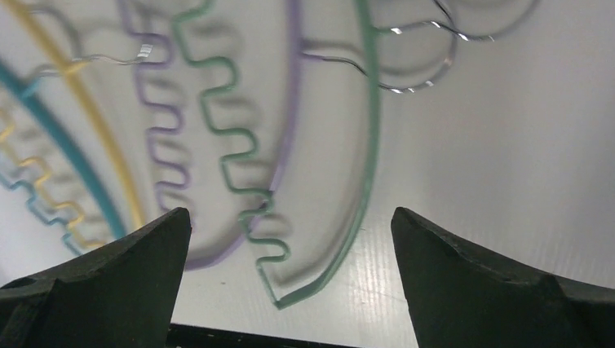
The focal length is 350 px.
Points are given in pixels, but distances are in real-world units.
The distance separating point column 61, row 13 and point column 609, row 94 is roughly 343 mm.
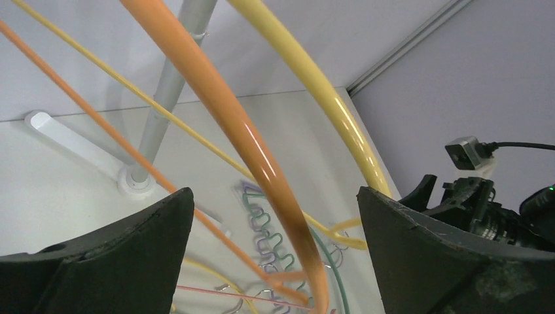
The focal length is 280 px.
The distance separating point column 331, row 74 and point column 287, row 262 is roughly 516 mm.
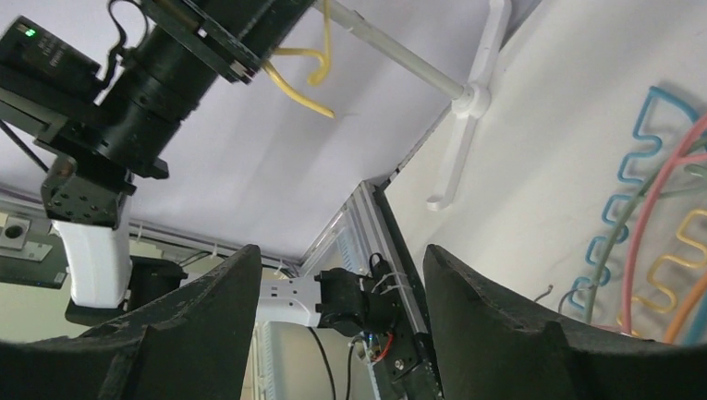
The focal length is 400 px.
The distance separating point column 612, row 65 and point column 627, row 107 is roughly 65 mm.
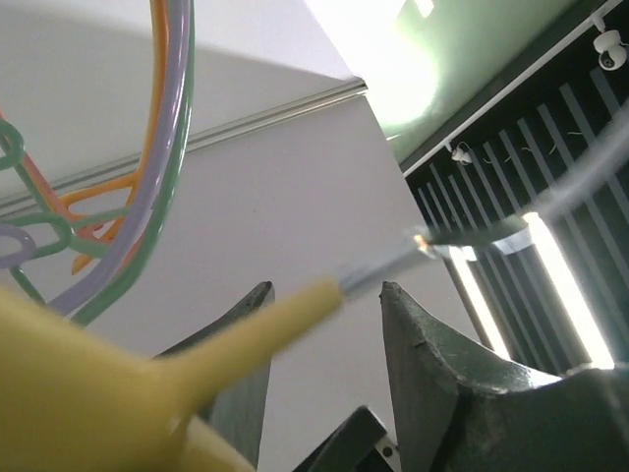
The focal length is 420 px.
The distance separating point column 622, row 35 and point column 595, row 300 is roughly 1205 mm.
